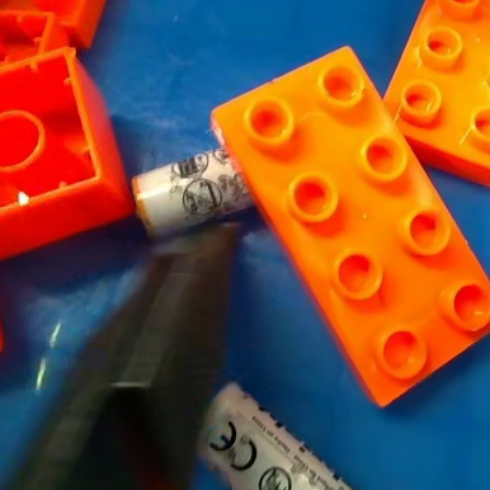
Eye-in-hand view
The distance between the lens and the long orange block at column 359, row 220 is 10cm.
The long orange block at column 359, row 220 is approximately 3cm in width.
